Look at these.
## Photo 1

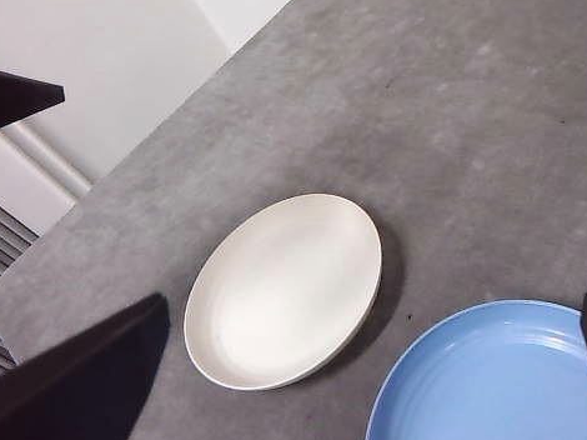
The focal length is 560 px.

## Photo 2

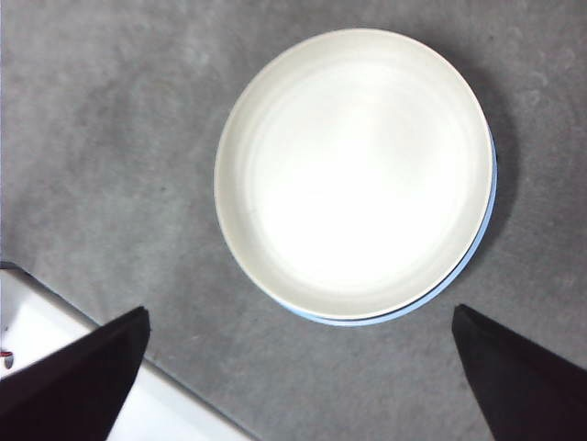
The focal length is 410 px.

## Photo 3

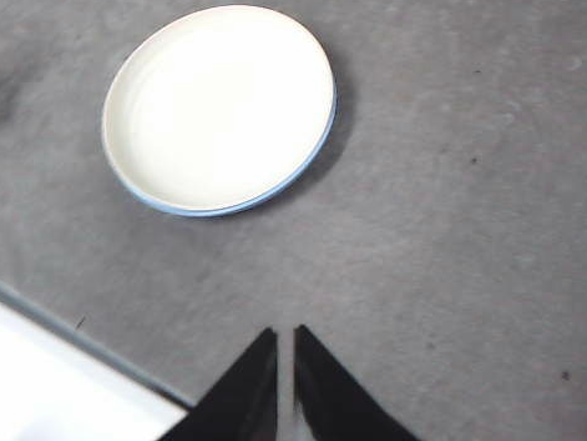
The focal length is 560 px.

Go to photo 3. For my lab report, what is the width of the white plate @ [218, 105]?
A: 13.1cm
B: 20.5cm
B
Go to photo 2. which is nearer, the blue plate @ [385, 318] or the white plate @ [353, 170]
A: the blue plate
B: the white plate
A
